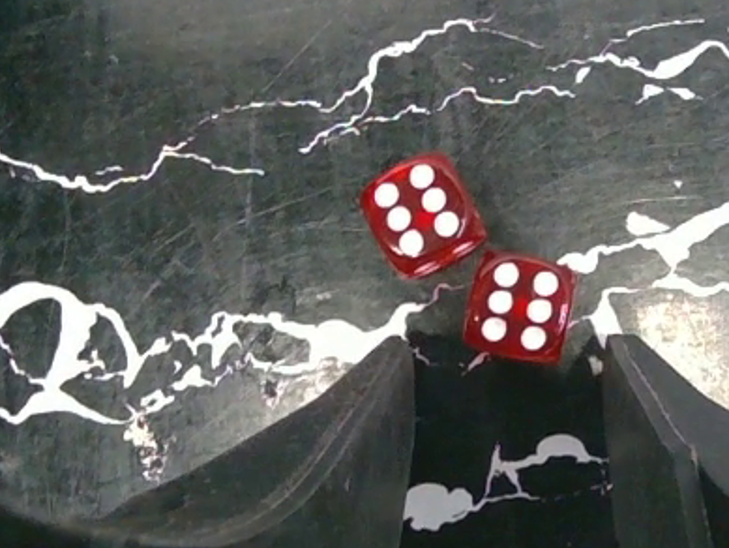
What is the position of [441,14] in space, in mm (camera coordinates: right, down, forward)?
(16, -52, 160)

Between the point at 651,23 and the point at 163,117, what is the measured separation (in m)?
0.098

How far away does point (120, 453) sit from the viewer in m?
0.166

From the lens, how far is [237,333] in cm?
16.4

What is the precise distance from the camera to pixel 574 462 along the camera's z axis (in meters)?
0.149

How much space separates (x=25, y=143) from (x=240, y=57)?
0.151 feet

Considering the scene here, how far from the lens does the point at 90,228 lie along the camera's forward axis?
0.171 metres

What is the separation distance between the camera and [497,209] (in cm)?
15.5

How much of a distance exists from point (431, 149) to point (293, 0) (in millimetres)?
42

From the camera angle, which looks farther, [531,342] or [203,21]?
[203,21]

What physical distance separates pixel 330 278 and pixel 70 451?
5.9 cm

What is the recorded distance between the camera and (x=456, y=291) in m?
0.156

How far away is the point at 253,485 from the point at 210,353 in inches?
3.26

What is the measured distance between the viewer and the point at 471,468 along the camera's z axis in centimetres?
15.3

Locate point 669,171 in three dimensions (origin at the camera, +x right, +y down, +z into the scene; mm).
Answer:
(59, -20, 149)

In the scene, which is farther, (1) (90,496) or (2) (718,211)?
(1) (90,496)

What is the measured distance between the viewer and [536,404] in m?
0.151

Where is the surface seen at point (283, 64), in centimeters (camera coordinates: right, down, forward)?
(-1.5, -4.2, 16.6)

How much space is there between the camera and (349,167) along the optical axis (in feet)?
0.530

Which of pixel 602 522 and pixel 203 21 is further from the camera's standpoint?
pixel 203 21

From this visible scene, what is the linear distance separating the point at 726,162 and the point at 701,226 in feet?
0.044
